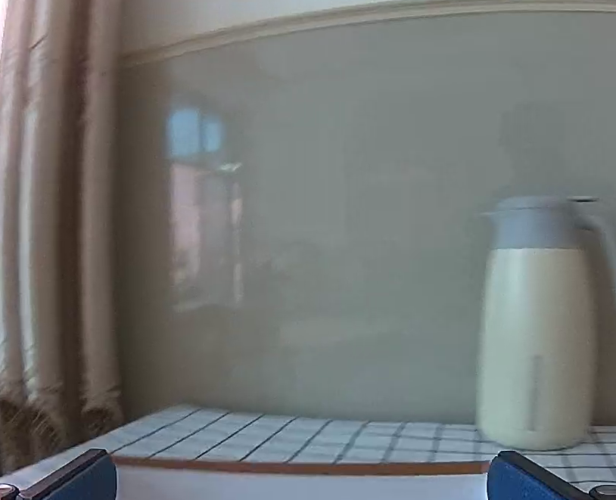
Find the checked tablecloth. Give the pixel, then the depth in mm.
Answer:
(379, 440), 609 mm

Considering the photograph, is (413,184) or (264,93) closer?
(413,184)

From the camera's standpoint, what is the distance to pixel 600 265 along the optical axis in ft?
2.075

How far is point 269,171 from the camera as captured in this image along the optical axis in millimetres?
777

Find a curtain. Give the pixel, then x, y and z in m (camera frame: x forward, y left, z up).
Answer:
(54, 175), at (0.744, 0.357, 0.113)

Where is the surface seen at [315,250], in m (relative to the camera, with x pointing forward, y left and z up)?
(0.752, -0.009, -0.001)

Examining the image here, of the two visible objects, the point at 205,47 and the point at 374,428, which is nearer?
the point at 374,428

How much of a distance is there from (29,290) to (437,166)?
1.863 feet

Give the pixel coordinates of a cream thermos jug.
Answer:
(534, 327)

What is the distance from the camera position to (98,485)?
4.51 inches

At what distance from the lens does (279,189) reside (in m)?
0.772

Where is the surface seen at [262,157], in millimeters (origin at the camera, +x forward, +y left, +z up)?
(782, 62, 129)

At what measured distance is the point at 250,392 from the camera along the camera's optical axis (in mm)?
768

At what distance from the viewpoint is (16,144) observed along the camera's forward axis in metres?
0.736

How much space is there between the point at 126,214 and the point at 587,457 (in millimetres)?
715

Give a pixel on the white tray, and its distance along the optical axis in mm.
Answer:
(304, 482), 405 mm

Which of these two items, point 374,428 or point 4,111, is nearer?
point 374,428

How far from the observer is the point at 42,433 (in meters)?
0.695

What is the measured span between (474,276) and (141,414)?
1.742 ft

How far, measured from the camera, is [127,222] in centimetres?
84.3

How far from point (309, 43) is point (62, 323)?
0.526 m
